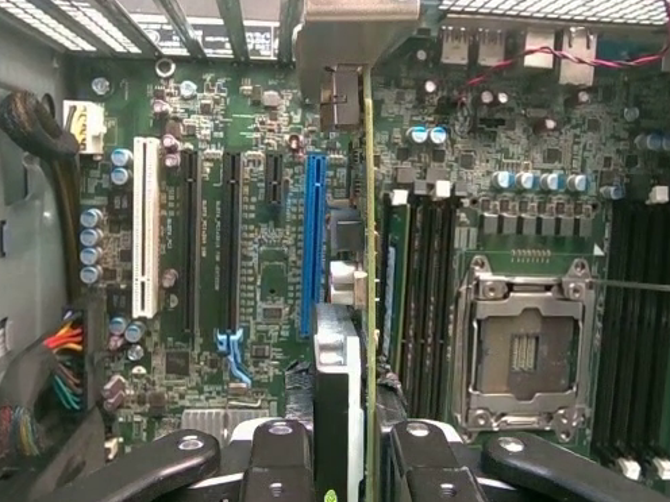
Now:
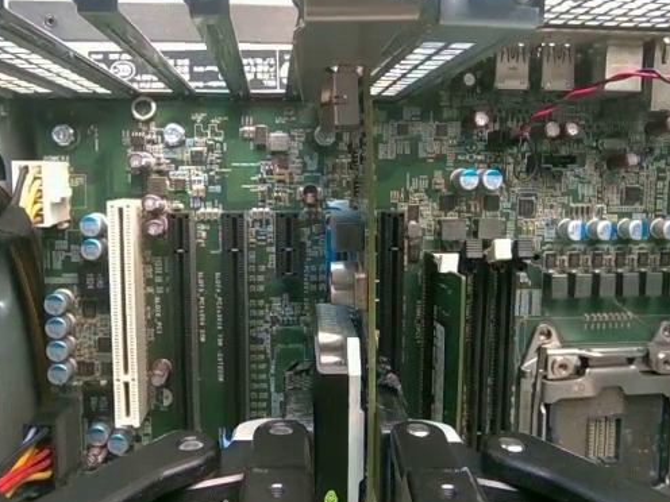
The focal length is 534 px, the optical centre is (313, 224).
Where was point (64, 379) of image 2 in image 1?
[92, 280]
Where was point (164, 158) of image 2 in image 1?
[179, 108]
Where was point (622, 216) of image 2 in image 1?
[544, 172]
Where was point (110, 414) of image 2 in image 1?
[127, 310]
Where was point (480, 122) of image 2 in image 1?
[429, 89]
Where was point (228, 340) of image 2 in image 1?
[224, 256]
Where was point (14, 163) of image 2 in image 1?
[65, 103]
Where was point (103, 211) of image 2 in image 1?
[130, 147]
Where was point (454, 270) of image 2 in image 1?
[404, 203]
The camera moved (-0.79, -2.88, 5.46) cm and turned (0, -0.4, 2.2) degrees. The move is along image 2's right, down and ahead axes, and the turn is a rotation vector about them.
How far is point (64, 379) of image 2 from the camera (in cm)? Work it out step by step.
Match in image 1: (92, 280)
Lens distortion: small
Without the rotation = (92, 280) rotated by (0, 0.4, -2.2) degrees = (99, 288)
Shift in y = 288 - 379 = -91 px
Pixels from centre = 288 - 224 = 64 px
Depth = (focal length * move down - pixels from centre * move ahead) / shift = (534 * (-2.88) - 64 * 5.46) / (-91) = (-1537.92 - 349.44) / (-91) = -1887.36 / (-91) = 20.7 cm
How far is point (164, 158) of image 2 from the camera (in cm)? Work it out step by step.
Match in image 1: (179, 108)
Lens distortion: small
Without the rotation = (179, 108) rotated by (0, 0.4, -2.2) degrees = (179, 113)
Shift in y = 113 - 158 = -45 px
Pixels from centre = 113 - 224 = -111 px
Depth = (focal length * move down - pixels from centre * move ahead) / shift = (534 * (-2.88) - (-111) * 5.46) / (-45) = (-1537.92 - (-606.06)) / (-45) = -931.86 / (-45) = 20.7 cm
